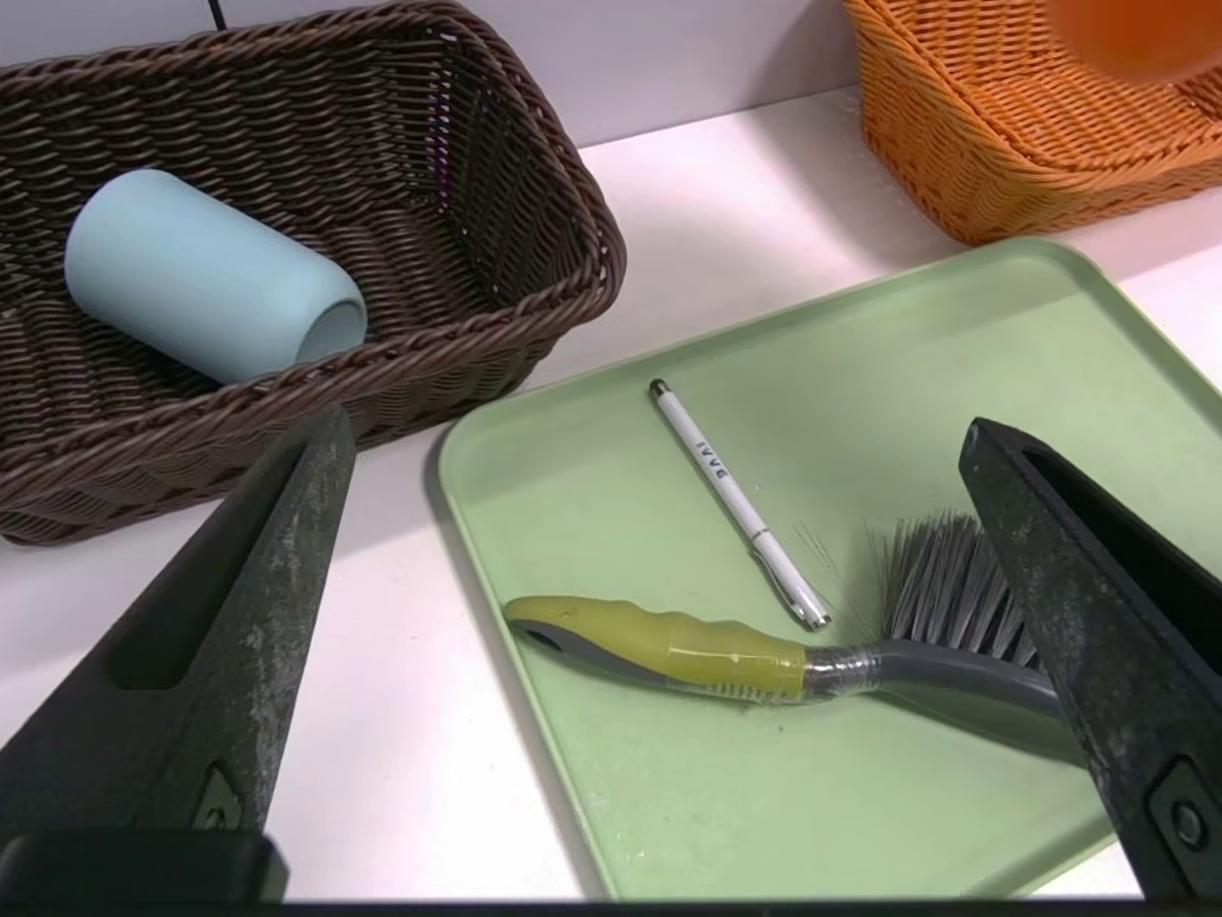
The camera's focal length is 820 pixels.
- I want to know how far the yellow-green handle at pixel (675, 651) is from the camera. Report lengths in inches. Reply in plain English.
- Seen from the camera, the yellow-green handle at pixel (675, 651) lies at a depth of 12.1 in.
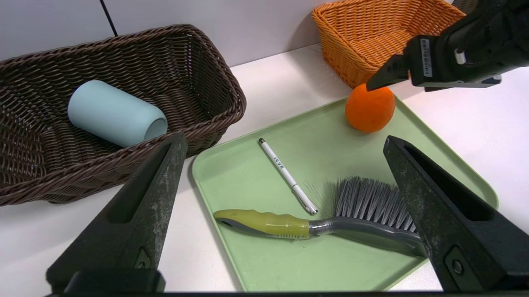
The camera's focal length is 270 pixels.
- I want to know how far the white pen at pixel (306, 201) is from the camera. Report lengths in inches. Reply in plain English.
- Seen from the camera, the white pen at pixel (306, 201) lies at a depth of 14.0 in.
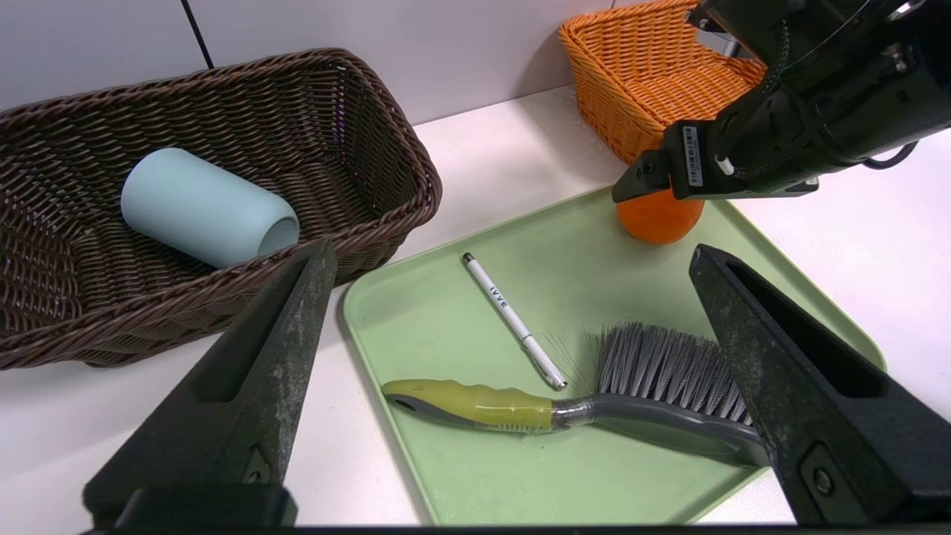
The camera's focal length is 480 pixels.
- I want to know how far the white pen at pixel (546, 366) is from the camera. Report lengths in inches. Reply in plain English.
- Seen from the camera, the white pen at pixel (546, 366) lies at a depth of 14.2 in.
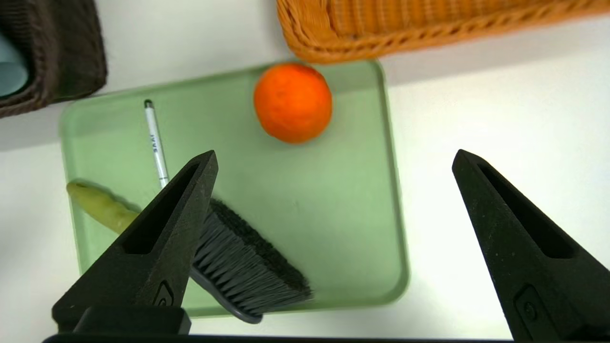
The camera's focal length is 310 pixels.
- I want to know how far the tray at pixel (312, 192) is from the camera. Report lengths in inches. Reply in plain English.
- Seen from the camera, the tray at pixel (312, 192) lies at a depth of 13.3 in.
